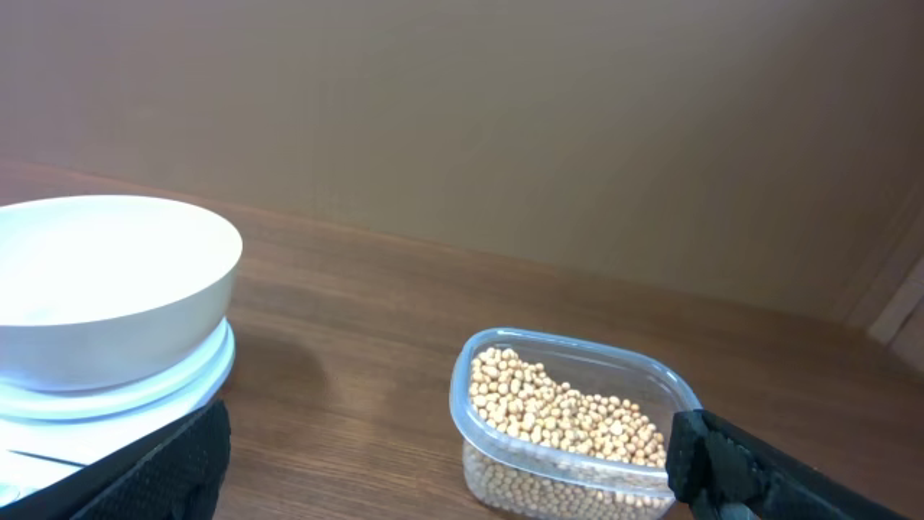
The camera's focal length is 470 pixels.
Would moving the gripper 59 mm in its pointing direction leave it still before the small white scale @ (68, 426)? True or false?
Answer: true
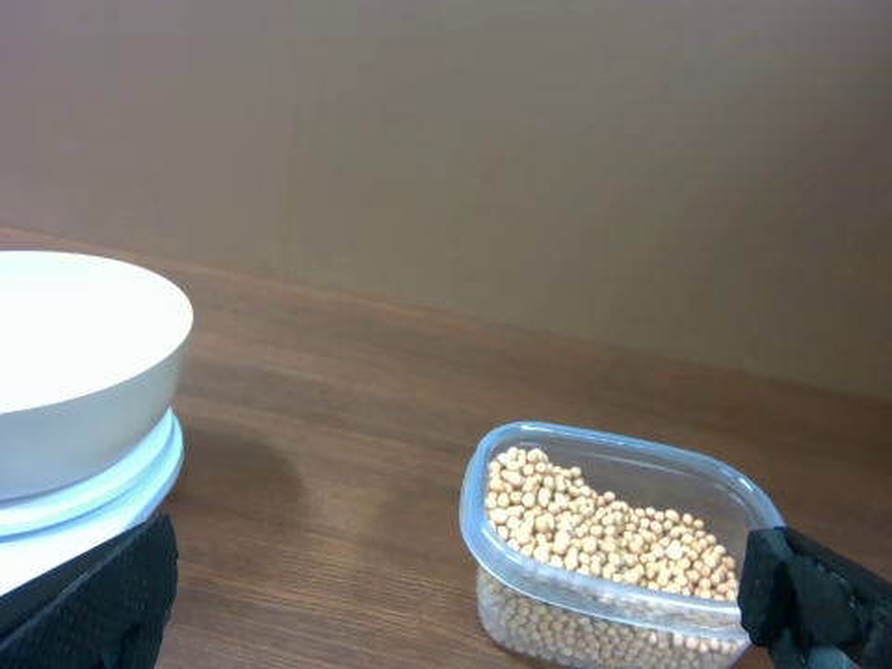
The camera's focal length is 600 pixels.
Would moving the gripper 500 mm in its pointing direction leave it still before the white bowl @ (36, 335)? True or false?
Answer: false
